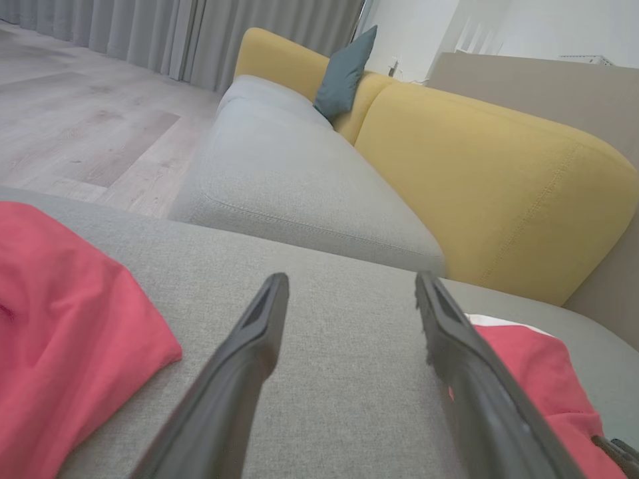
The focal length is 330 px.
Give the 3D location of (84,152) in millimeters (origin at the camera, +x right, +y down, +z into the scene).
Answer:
(-865, -320, 1267)

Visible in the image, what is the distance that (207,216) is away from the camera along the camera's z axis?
0.545 m

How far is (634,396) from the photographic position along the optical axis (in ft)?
1.165

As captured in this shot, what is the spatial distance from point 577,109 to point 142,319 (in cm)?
115.5

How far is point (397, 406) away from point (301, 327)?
0.098m

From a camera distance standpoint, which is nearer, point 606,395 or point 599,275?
point 606,395

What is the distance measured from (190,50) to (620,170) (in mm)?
3541

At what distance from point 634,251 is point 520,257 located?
28.4 centimetres

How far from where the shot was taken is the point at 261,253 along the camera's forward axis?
377 mm

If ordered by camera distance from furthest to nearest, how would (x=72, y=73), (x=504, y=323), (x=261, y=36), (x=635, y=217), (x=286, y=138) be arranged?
(x=261, y=36)
(x=72, y=73)
(x=286, y=138)
(x=635, y=217)
(x=504, y=323)

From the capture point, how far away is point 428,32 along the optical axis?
1.799 meters

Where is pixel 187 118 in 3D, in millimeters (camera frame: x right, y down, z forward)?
(-838, -775, 2178)

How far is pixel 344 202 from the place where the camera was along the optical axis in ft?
2.202

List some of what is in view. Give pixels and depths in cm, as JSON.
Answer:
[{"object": "teal pillow", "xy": [343, 72], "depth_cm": 175.0}, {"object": "yellow backrest", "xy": [496, 173], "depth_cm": 68.6}]

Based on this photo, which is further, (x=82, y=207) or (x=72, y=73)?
(x=72, y=73)

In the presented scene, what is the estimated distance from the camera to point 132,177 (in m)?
1.225

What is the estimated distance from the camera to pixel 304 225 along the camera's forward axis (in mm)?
585

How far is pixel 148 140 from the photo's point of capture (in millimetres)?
1599
